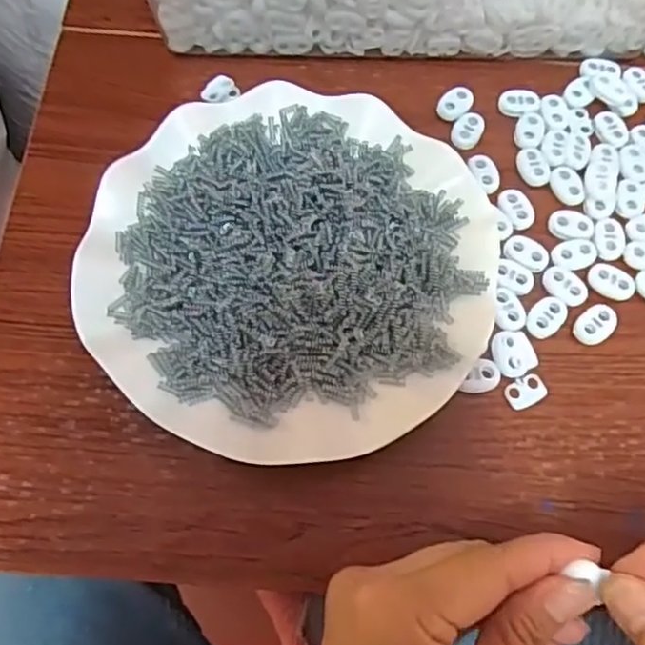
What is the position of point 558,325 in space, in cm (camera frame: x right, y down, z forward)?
(11.2, 0.1, 30.1)

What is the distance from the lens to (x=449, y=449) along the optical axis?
28.1cm

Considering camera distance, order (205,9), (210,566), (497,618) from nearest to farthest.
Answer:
(497,618)
(210,566)
(205,9)

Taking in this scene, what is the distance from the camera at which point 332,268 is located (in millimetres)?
292

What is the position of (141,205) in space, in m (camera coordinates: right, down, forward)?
(-0.086, -0.056, 0.299)

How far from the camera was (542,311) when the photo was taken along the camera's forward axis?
0.302 meters

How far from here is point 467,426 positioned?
286 mm

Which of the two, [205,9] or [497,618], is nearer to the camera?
[497,618]

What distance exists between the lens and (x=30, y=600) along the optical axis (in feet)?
1.181

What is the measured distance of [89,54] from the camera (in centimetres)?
35.9

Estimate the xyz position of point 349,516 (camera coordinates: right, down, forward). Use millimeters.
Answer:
(11, 82, 267)

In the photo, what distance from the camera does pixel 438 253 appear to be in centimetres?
29.6

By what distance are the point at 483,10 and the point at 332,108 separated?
0.320 feet

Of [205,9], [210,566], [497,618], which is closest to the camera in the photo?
[497,618]

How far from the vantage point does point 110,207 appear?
297 millimetres

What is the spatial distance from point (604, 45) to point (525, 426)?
0.227m

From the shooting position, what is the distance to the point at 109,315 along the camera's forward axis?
10.88 inches

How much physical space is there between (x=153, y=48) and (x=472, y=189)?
0.662 ft

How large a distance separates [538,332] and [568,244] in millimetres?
51

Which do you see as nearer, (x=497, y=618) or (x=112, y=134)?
(x=497, y=618)

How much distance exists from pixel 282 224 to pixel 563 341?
145 millimetres

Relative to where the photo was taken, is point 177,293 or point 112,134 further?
point 112,134

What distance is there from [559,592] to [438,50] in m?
0.284
